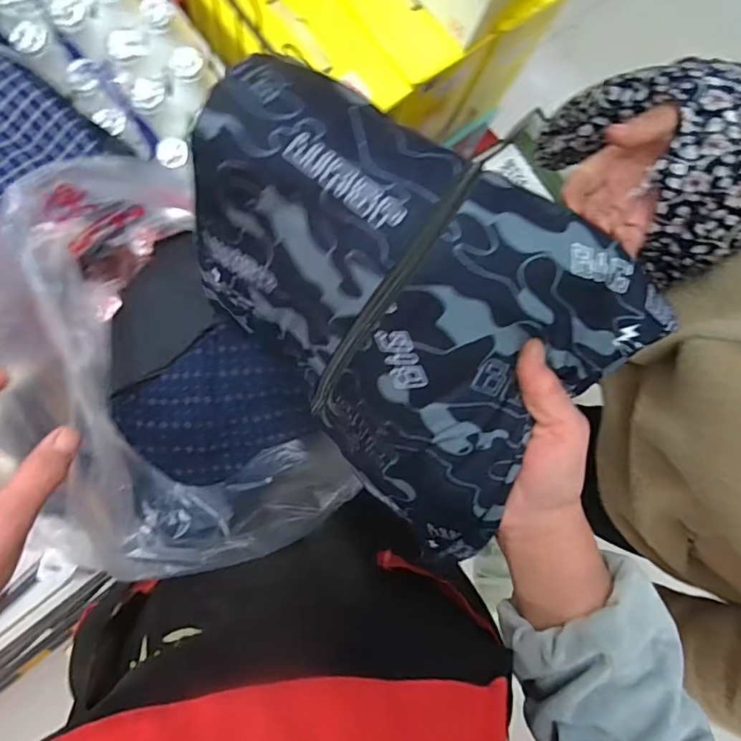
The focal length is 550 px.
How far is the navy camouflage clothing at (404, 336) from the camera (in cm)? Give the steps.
Edge pixels: (224, 76), (584, 393)
Actual span ≈ 28.5 cm
Span in the image = √((584 - 224)² + (393 - 76)²) = 480 px
Distance = focal length × actual span / span in the image = 550 × 28.5 / 480 = 32.7 cm
